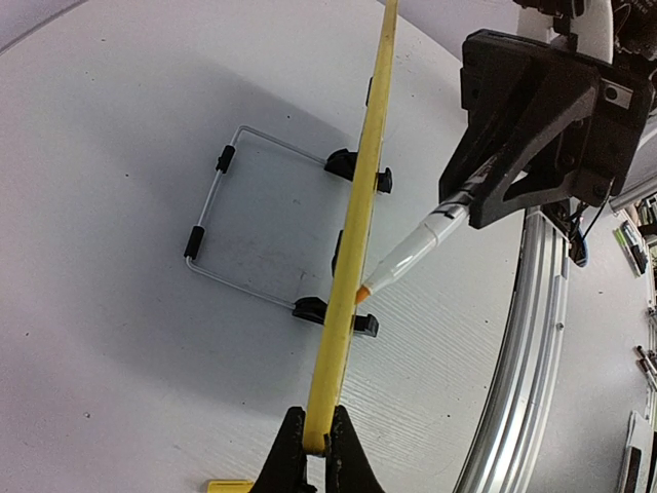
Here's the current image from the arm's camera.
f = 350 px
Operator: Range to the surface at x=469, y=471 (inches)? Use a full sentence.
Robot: The estimated depth of the surface at x=469, y=471 from the camera is 11.4 in.
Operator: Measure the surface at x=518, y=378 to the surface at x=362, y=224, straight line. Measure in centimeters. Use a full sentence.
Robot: The distance from the surface at x=518, y=378 to the surface at x=362, y=224 is 38.1 cm.
